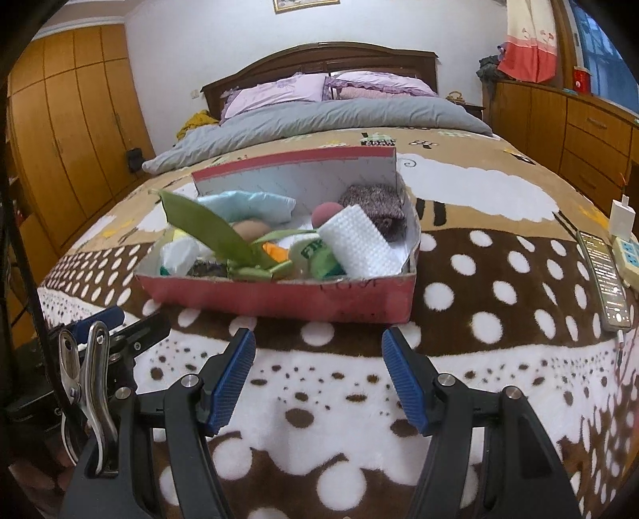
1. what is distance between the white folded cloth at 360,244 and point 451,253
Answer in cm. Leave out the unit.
11.1
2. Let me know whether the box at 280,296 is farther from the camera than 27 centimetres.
no
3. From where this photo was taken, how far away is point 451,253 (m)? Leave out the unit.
0.220
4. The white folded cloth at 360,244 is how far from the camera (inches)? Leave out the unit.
6.9
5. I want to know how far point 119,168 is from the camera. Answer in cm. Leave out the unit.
168.0
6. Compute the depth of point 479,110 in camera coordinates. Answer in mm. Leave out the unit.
1332
